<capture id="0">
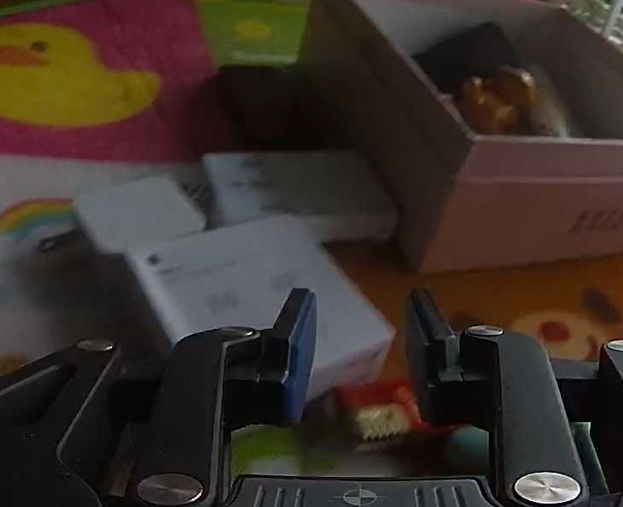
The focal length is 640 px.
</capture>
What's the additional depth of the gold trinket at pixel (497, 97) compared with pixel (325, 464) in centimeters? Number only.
17.5

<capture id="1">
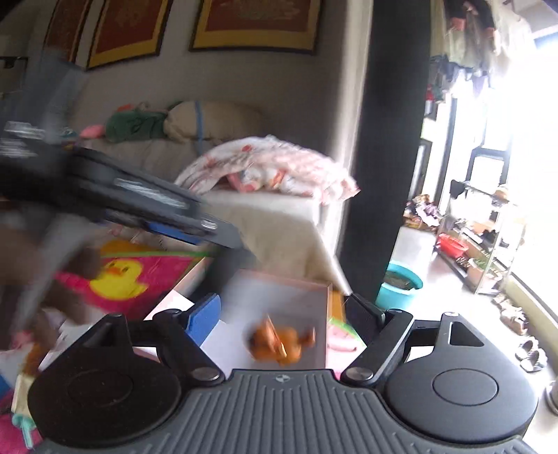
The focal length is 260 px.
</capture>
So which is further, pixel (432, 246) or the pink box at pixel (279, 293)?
pixel (432, 246)

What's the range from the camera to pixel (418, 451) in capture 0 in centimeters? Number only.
20.0

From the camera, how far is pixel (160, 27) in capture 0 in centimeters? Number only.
39.5

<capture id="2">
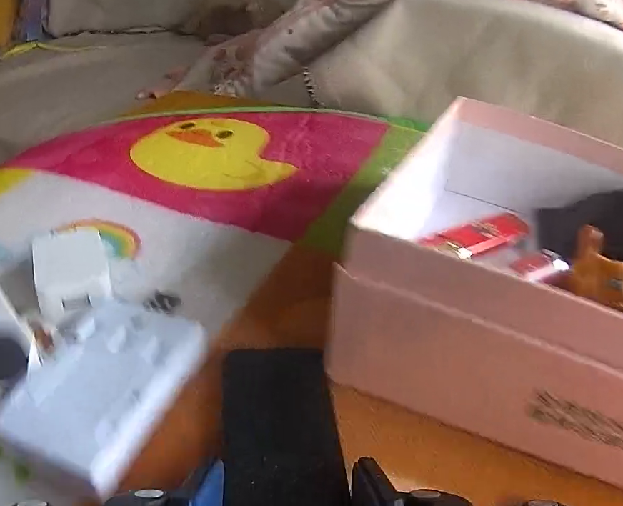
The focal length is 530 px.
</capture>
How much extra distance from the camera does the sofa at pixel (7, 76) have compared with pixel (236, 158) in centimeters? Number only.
48.8

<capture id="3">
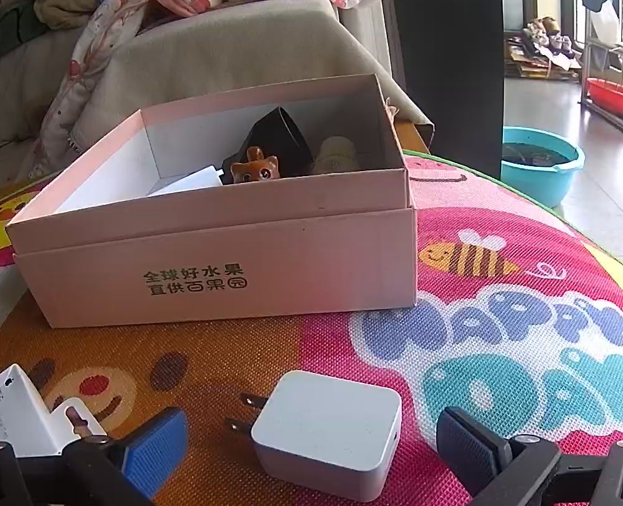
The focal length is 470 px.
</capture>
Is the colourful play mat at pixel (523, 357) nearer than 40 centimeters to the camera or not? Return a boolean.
true

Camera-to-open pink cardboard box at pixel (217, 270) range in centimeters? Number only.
20.3

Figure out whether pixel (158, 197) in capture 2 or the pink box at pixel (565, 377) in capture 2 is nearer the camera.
pink box at pixel (565, 377) in capture 2

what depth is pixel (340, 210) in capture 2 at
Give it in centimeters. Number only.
31.5

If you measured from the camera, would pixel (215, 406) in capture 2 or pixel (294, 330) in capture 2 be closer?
pixel (215, 406) in capture 2

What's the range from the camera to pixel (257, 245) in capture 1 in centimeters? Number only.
50.7

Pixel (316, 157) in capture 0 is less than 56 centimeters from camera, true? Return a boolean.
true

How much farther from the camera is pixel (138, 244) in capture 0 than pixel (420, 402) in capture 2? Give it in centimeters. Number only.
3.0

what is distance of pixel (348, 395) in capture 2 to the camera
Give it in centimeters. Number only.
19.5

